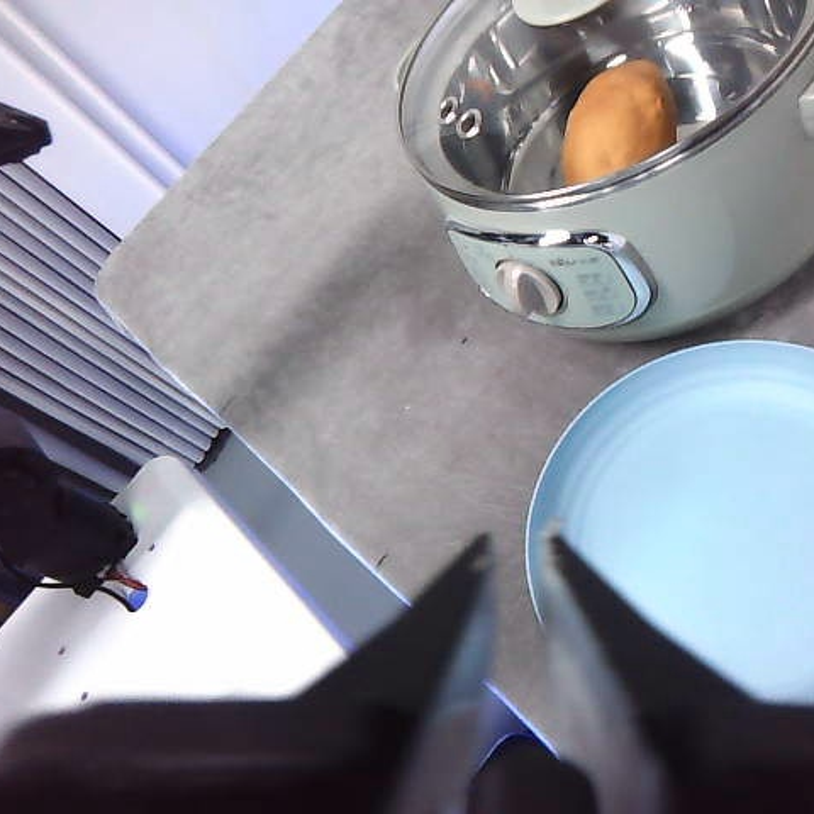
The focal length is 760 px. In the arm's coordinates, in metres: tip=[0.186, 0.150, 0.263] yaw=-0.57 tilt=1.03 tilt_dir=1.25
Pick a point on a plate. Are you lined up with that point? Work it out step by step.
Plate: pixel (752, 518)
Spot straight below the gripper: (737, 787)
Error right in the image ≈ 0.027 m
Error up in the image ≈ 0.117 m
Image right, in the arm's axes = (cos(yaw), sin(yaw)) = (cos(-0.57), sin(-0.57)) = (0.842, -0.540)
Image up, in the arm's axes = (-sin(yaw), cos(yaw)) = (0.540, 0.842)
Move = error right × image right + error up × image up = 0.027 × (0.842, -0.540) + 0.117 × (0.540, 0.842) = (0.086, 0.084) m
Target = tip + move = (0.186, 0.150) + (0.086, 0.084) = (0.272, 0.234) m
Length of the move = √(0.086² + 0.084²) = 0.120 m
Lined up (within 0.02 m)? 0.120 ≥ 0.02, so no
